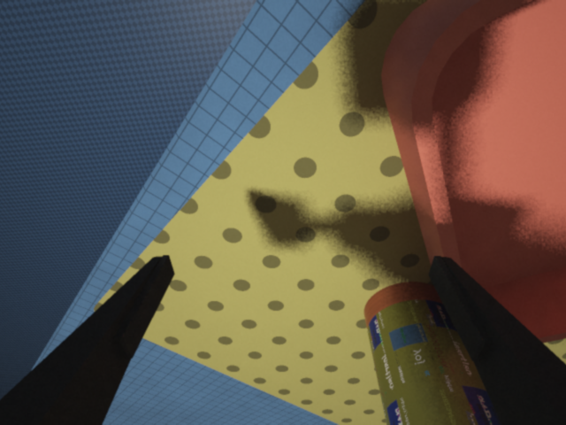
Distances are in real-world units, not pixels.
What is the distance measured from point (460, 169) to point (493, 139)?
0.062 feet

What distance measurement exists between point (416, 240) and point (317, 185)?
0.238ft

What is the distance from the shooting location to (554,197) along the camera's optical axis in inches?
5.93

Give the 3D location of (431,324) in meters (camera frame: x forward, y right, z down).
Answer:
(0.169, 0.087, 0.065)

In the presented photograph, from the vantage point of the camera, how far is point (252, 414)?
326mm

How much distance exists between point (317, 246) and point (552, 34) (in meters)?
0.142

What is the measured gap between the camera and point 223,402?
31.1cm

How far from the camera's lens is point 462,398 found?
0.448 feet

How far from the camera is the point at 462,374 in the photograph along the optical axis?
0.479 ft

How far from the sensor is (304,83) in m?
0.129

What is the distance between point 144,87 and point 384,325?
0.816 m

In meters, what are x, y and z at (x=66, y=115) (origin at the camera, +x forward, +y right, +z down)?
(0.823, -0.580, -0.261)

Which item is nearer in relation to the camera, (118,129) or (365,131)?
(365,131)

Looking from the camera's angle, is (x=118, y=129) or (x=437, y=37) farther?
(x=118, y=129)

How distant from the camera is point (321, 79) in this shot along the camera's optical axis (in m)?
0.128

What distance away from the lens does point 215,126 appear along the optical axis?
0.467ft
